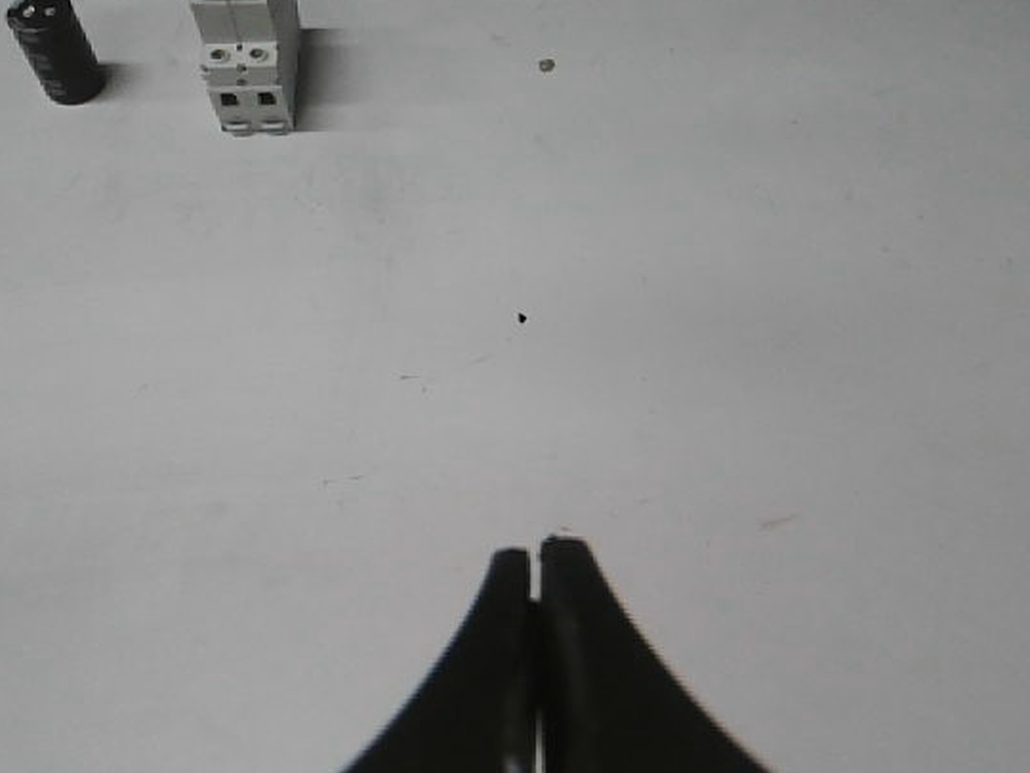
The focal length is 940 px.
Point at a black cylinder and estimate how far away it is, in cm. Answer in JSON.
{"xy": [54, 48], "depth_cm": 45.0}
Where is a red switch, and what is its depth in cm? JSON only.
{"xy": [247, 35], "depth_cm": 44.0}
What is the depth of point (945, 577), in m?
0.354
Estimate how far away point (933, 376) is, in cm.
40.3
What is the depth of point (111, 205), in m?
0.443
